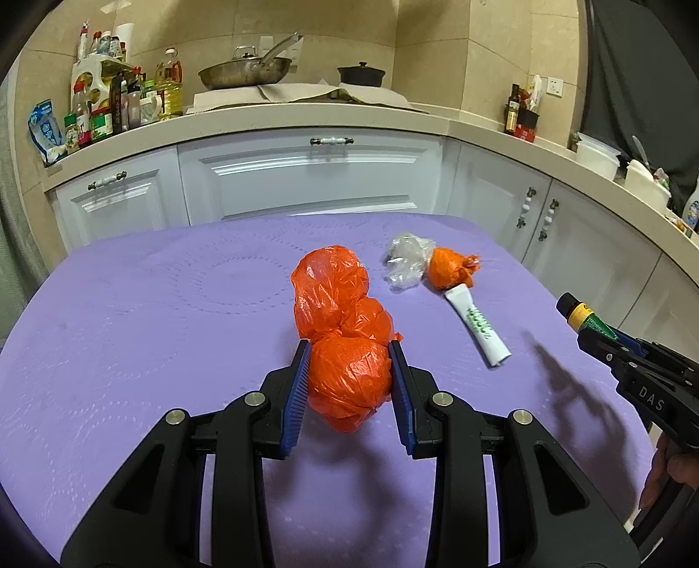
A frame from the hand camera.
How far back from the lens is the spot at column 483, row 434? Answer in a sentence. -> The distance from the camera to the spot at column 483, row 434 is 6.3 cm.
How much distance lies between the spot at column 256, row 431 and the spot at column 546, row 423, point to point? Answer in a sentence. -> The distance from the spot at column 256, row 431 to the spot at column 546, row 423 is 21.6 cm.
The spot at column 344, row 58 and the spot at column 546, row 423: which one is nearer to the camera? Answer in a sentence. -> Of the spot at column 344, row 58 and the spot at column 546, row 423, the one in front from the camera's view is the spot at column 546, row 423.
